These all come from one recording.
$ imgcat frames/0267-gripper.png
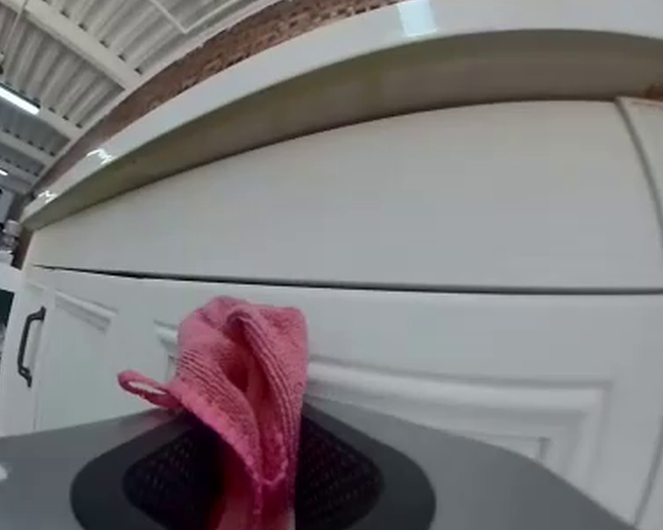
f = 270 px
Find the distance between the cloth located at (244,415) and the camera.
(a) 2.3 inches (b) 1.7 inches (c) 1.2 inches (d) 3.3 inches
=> (d) 3.3 inches
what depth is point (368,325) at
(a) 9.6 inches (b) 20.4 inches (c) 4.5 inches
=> (c) 4.5 inches
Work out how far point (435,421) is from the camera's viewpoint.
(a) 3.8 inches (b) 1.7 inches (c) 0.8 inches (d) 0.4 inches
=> (a) 3.8 inches
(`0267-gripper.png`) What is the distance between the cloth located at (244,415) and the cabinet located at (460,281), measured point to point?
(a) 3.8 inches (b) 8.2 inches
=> (a) 3.8 inches
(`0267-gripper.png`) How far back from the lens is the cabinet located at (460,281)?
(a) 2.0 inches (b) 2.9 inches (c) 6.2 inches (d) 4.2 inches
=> (d) 4.2 inches
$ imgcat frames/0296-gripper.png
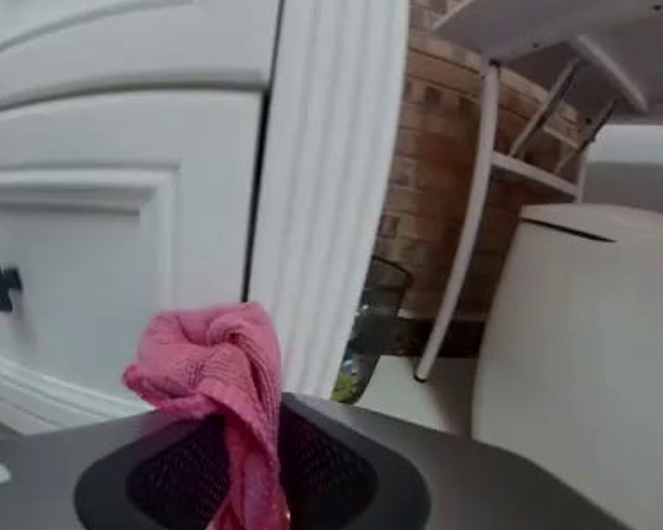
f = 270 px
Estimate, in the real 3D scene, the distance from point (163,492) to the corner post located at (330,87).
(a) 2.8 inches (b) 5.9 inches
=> (b) 5.9 inches
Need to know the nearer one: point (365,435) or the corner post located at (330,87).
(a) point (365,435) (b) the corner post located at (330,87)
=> (a) point (365,435)
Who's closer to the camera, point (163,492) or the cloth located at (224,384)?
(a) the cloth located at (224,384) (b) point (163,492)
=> (b) point (163,492)
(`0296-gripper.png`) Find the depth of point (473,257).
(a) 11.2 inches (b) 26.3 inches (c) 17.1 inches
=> (b) 26.3 inches
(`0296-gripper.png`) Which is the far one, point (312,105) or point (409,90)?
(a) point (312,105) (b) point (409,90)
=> (b) point (409,90)
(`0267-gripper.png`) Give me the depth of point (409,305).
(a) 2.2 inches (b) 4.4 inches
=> (b) 4.4 inches
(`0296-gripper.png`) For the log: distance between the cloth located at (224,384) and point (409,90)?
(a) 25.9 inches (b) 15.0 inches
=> (a) 25.9 inches
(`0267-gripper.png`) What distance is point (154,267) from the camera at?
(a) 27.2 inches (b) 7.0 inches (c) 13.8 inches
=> (b) 7.0 inches
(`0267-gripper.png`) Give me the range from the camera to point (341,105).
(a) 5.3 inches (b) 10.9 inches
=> (a) 5.3 inches
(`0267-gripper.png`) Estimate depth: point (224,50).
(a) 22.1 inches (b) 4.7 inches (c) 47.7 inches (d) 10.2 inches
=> (c) 47.7 inches
